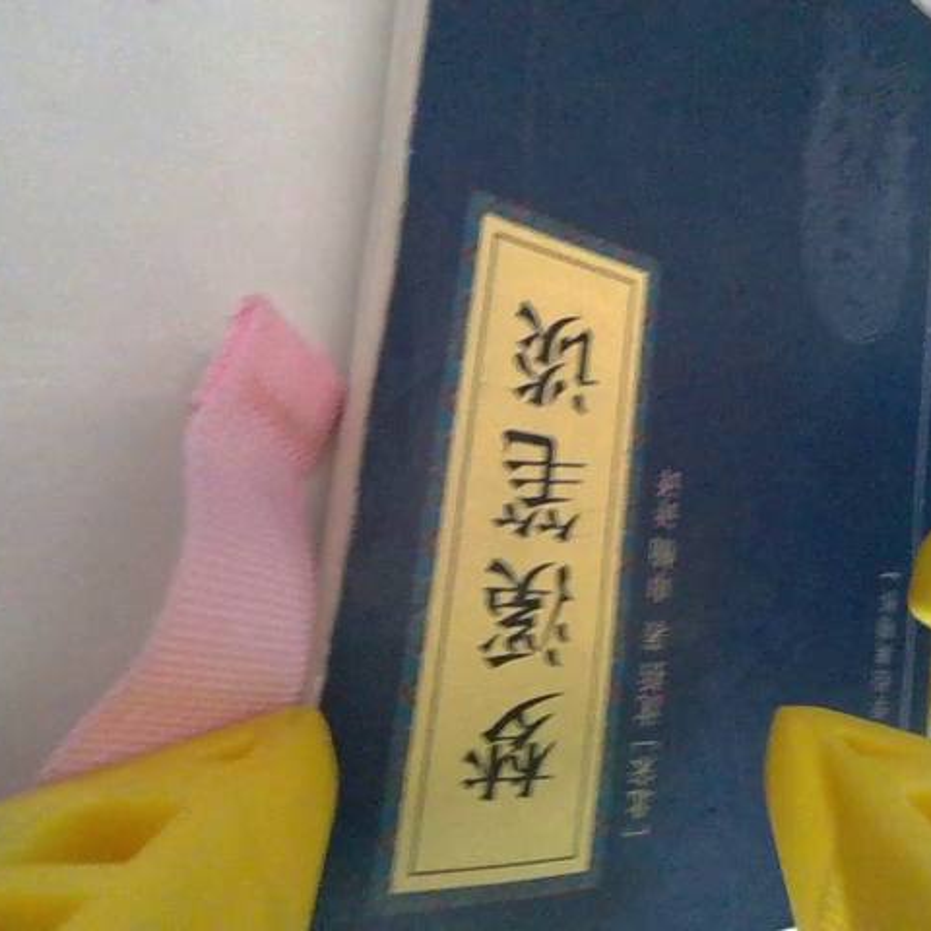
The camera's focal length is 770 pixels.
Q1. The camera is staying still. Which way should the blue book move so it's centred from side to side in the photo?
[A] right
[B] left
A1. [B]

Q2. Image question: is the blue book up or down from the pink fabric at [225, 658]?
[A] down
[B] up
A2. [B]

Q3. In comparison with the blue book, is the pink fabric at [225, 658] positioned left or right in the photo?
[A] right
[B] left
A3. [B]

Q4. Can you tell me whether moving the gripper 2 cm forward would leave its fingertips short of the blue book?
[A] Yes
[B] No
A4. [A]

